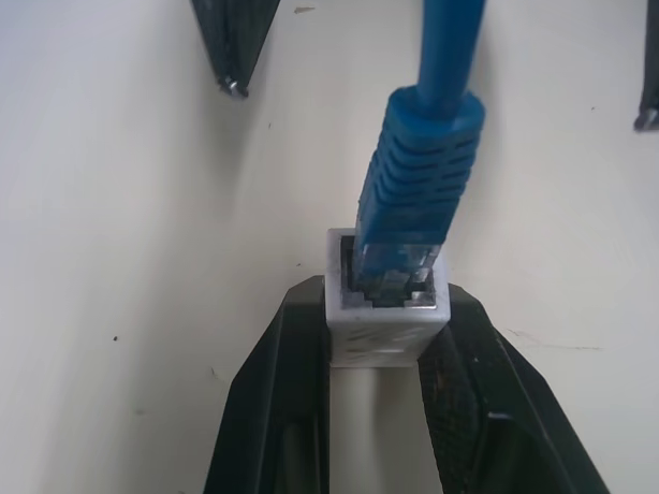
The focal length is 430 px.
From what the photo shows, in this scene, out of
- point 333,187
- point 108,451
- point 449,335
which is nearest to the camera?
point 449,335

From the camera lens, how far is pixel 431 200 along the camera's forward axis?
2.28 inches

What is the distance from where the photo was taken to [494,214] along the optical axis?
0.11 meters

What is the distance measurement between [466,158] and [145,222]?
8.9cm

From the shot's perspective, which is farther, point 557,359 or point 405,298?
point 557,359

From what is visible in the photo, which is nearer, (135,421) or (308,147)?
(135,421)

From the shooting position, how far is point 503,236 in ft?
0.36

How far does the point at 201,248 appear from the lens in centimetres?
11.0

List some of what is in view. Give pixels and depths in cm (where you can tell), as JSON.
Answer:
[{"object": "white coupler", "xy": [384, 320], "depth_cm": 7.1}, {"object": "blue cable", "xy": [421, 164]}]

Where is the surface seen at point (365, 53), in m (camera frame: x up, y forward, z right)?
(0.061, 0.132, 0.011)

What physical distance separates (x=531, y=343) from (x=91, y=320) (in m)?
0.11

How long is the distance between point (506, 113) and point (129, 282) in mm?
115

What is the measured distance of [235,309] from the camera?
0.10 meters

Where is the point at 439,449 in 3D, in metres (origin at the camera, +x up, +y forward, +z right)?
(-0.036, 0.075, 0.020)

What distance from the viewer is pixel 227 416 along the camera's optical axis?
0.06 metres

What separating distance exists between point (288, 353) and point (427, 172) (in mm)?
35

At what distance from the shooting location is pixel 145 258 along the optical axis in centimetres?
10.9

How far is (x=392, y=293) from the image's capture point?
0.232 feet
